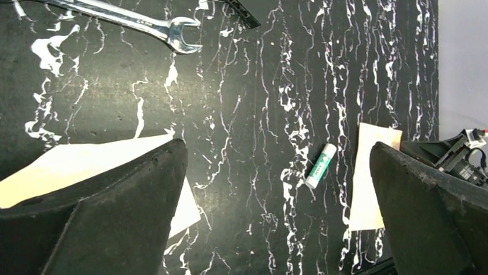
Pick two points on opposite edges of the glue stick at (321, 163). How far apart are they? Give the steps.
Actual size ~ 8.3 cm
Opposite edges: (309, 186), (332, 144)
Size in pixels = sqrt((332 - 309)**2 + (186 - 144)**2) = 48 px
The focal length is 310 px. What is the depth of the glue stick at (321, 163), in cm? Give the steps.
Depth = focal length * actual size / size in pixels = 310 * 8.3 / 48 = 53.6 cm
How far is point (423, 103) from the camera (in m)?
0.773
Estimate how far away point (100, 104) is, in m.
0.334
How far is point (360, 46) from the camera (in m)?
0.621
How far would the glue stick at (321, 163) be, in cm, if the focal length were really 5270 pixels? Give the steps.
Depth = focal length * actual size / size in pixels = 5270 * 8.3 / 48 = 911.3 cm
